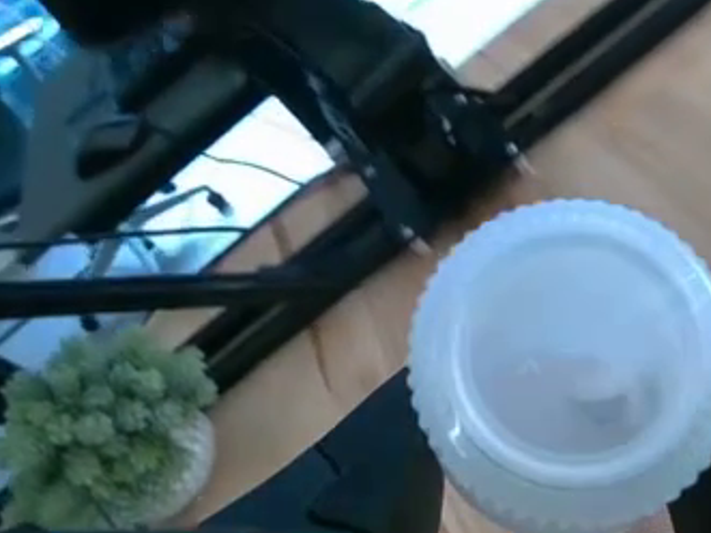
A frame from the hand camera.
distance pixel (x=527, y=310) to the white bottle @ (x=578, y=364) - 0.3 inches
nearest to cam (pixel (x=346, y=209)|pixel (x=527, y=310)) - pixel (x=527, y=310)
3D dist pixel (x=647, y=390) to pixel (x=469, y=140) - 20.1 inches
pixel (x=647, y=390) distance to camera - 2.7 inches
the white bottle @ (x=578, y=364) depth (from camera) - 2.8 inches
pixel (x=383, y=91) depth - 19.6 inches
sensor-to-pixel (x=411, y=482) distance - 2.9 inches
